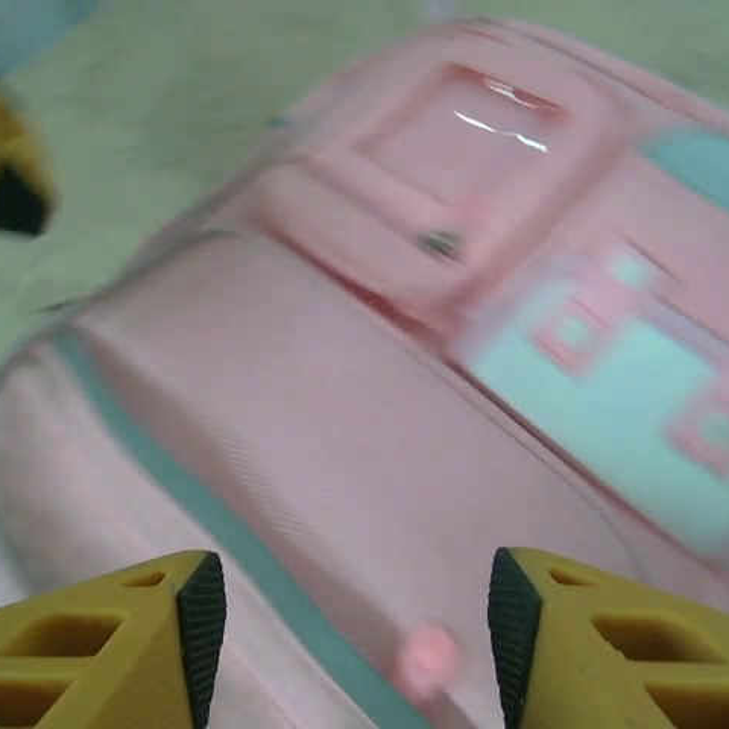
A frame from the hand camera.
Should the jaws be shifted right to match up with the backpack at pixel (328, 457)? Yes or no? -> No
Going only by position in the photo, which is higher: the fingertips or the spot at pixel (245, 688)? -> In the photo, the fingertips appear higher than the spot at pixel (245, 688).
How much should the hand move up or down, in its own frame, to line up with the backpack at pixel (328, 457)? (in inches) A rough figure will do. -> Move the gripper 2 inches down.
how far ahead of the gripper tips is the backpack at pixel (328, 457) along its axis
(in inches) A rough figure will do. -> 4 inches ahead.
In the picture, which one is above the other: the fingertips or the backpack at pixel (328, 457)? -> In the picture, the backpack at pixel (328, 457) is above the fingertips.
